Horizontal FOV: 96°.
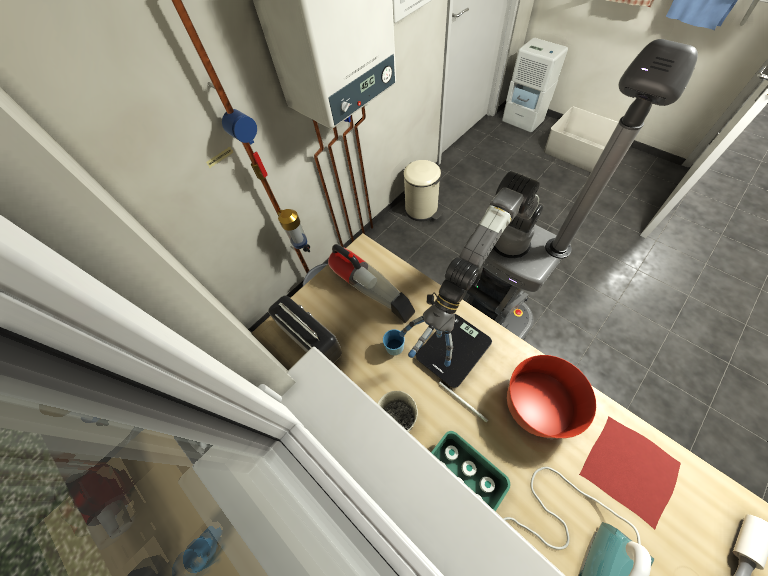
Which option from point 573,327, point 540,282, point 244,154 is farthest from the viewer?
point 573,327

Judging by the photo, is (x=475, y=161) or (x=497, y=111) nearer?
(x=475, y=161)

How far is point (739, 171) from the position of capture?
259.5 cm

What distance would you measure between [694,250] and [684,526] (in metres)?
2.081

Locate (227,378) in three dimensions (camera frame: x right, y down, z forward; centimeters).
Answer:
(-17.4, 10.1, 38.3)

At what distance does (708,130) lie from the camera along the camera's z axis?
7.951 ft

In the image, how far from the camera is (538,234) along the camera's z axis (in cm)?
130.6

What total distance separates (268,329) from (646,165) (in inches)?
121.03

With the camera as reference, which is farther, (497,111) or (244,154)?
(497,111)

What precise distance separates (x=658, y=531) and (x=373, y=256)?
1173 mm

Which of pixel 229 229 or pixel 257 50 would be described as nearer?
pixel 257 50

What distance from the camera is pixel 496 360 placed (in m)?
1.138

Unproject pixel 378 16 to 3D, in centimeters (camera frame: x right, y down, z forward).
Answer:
(-2.0, -100.3, 127.4)

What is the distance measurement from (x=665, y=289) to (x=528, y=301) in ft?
2.773

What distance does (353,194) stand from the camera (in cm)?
223.0

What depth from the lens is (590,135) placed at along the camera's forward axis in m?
2.855

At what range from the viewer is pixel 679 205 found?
2.477 m

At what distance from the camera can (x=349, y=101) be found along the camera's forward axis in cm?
139.1

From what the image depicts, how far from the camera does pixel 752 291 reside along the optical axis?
2.099 meters

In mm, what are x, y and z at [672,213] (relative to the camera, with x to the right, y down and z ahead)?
(2046, -528, 2446)

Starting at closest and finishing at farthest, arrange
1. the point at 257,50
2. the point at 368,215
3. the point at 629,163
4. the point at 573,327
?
the point at 257,50
the point at 573,327
the point at 368,215
the point at 629,163

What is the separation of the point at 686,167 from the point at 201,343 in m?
3.533

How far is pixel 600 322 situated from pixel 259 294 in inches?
81.00
